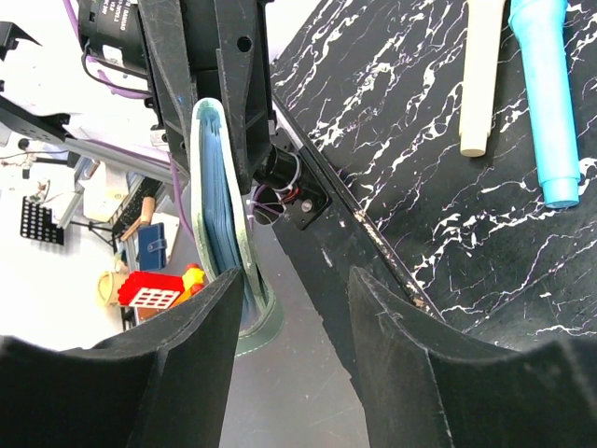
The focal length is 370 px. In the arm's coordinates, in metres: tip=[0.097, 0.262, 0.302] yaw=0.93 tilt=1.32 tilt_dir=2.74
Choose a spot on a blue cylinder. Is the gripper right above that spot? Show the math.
Blue cylinder: at (535, 21)
Spot straight below the gripper: (499, 326)
Error right in the image ≈ 0.096 m
Error up in the image ≈ 0.278 m
Image right, in the arm's axes = (cos(yaw), sin(yaw)) = (cos(0.93), sin(0.93)) = (0.598, 0.802)
Image up, in the arm's axes = (-sin(yaw), cos(yaw)) = (-0.802, 0.598)
Move = error right × image right + error up × image up = 0.096 × (0.598, 0.802) + 0.278 × (-0.802, 0.598) = (-0.166, 0.243) m
Target = tip + move = (0.097, 0.262) + (-0.166, 0.243) = (-0.069, 0.505) m
Distance to move = √((-0.166)² + 0.243²) = 0.294 m
Lined up (within 0.02 m)? 0.294 ≥ 0.02, so no
